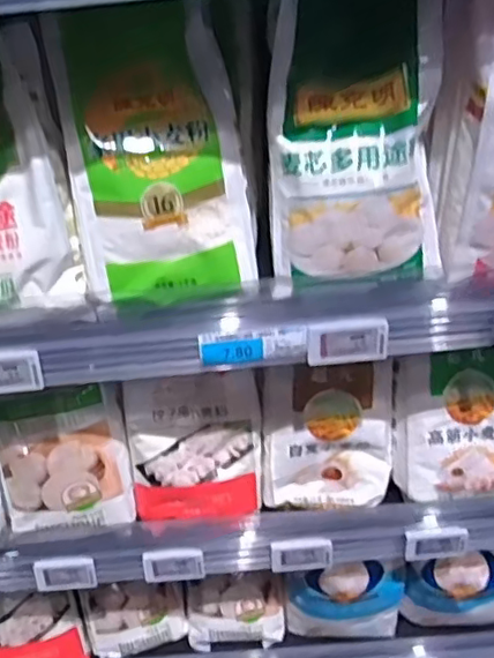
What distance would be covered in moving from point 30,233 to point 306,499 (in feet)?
1.400

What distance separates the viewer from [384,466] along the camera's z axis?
0.765m

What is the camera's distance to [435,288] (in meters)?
0.607

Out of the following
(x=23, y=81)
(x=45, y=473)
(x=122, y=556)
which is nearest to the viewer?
(x=23, y=81)

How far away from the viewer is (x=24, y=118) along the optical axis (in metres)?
0.531

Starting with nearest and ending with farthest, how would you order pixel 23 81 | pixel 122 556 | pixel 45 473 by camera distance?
pixel 23 81
pixel 45 473
pixel 122 556

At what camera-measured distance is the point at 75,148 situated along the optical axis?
1.792ft

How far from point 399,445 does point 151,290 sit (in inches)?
14.02

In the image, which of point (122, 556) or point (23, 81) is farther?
point (122, 556)

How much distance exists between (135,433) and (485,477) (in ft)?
1.259

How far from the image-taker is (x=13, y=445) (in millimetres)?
688

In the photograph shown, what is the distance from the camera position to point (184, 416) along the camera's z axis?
0.714 m

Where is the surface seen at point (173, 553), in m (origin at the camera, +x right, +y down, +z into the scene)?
(-0.085, 0.257, 0.742)

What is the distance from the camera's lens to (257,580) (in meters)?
0.906

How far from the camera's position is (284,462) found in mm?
737

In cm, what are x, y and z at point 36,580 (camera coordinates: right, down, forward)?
(-24.5, 29.2, 73.8)

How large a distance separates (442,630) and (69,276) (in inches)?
29.51

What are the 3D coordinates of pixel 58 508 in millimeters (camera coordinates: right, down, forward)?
(-207, 196, 701)

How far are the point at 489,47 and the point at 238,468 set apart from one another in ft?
1.504

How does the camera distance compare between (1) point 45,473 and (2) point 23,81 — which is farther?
(1) point 45,473

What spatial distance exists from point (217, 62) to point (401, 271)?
0.755 feet

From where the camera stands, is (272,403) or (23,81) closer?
(23,81)

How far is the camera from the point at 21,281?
55.4cm
